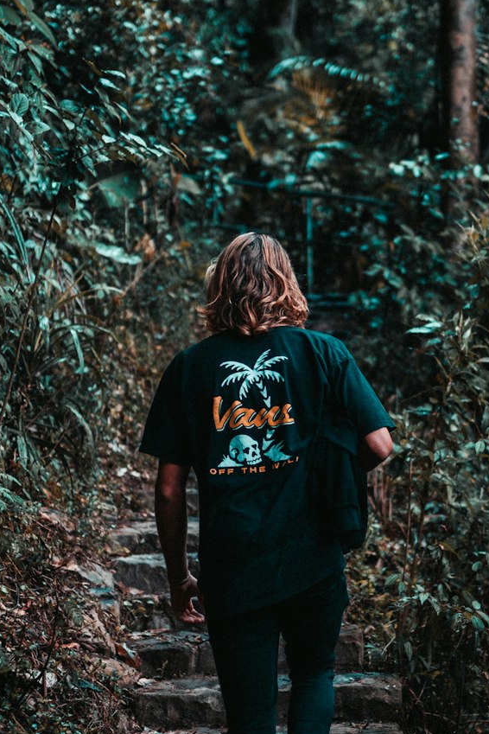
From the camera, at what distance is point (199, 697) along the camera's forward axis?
388cm

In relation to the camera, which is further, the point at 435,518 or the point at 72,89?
the point at 72,89

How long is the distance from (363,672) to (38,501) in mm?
1583

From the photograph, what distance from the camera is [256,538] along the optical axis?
2663 mm

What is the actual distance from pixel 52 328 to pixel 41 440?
59cm

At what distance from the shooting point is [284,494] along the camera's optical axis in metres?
2.73

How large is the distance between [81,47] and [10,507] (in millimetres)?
5128

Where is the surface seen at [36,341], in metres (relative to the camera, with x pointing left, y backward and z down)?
(0.92, -4.64, -0.11)

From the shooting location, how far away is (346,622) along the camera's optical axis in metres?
4.53

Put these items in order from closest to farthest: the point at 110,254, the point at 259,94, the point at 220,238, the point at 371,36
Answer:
the point at 110,254, the point at 220,238, the point at 259,94, the point at 371,36

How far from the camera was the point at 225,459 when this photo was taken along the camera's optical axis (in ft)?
9.03

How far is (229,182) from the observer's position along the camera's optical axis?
10.5 meters

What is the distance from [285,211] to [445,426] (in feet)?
24.1

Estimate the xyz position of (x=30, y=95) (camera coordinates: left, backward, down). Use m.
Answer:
(0.75, -3.72, -0.94)

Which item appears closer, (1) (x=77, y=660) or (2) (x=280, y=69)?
(1) (x=77, y=660)

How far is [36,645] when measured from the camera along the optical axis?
348cm

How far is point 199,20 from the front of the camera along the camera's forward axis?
13.6 metres

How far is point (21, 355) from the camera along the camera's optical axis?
4.39 meters

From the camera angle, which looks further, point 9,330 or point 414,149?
point 414,149

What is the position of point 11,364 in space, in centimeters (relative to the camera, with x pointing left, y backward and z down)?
(107, -479, -1)

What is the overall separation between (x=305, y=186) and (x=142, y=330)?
15.3 ft

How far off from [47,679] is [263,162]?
368 inches

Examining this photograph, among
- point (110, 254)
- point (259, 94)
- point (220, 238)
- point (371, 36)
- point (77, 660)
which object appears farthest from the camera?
point (371, 36)
